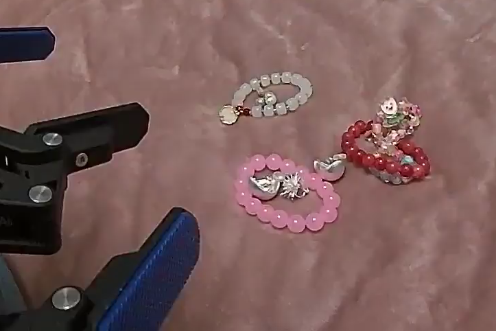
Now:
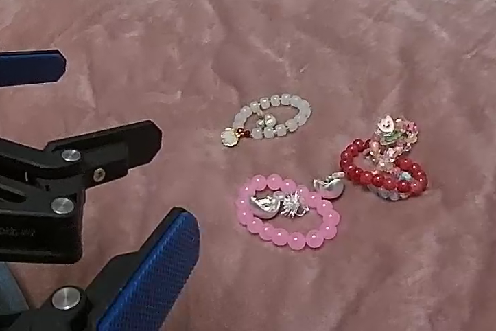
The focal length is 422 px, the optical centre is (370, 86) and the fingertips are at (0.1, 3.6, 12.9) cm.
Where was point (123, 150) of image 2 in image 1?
[108, 134]
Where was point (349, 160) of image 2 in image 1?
[351, 142]
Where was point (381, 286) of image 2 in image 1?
[382, 272]
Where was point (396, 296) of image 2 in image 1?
[397, 283]
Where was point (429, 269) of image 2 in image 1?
[430, 256]
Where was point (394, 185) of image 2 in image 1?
[397, 169]
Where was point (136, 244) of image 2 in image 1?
[133, 234]
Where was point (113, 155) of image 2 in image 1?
[97, 139]
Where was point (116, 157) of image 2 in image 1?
[99, 141]
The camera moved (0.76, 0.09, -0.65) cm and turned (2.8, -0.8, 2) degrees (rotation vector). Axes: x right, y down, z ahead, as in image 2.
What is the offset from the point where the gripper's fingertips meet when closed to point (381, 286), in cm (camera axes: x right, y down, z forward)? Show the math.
Same point in image 1: (382, 272)
Lens distortion: large, but it mostly cancels out here
Corrected for the turn = (382, 272) rotated by (-2.8, 0.8, -2) degrees = (395, 297)
Parallax in x = 395 - 381 = 14 px
Pixels from centre = 395 - 370 = 25 px
Depth = (focal length * move right - pixels from centre * move ahead) / parallax = (422 * 0.76 - 25 * (-0.65)) / 14 = (320.72 - (-16.25)) / 14 = 336.97 / 14 = 24.1 cm
Right of the camera ≈ 0.7 cm
Down from the camera ≈ 12.4 cm
From the fingertips = (right, down, depth) - fingertips = (0.7, 12.4, 24.1) - (0.1, 3.6, 12.9) = (0.6, 8.8, 11.2) cm
Between the fingers? no
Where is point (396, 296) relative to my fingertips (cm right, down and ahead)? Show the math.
Same point in image 1: (397, 283)
Lens distortion: large, but it mostly cancels out here
Corrected for the turn = (397, 283) rotated by (-2.8, 0.8, -2) degrees = (411, 308)
Parallax in x = 411 - 396 = 15 px
Pixels from centre = 411 - 370 = 41 px
Depth = (focal length * move right - pixels from centre * move ahead) / parallax = (422 * 0.76 - 41 * (-0.65)) / 15 = (320.72 - (-26.65)) / 15 = 347.37 / 15 = 23.2 cm
Right of the camera ≈ 1.6 cm
Down from the camera ≈ 12.7 cm
From the fingertips = (right, down, depth) - fingertips = (1.6, 12.7, 23.2) - (0.1, 3.6, 12.9) = (1.5, 9.1, 10.3) cm
Between the fingers? no
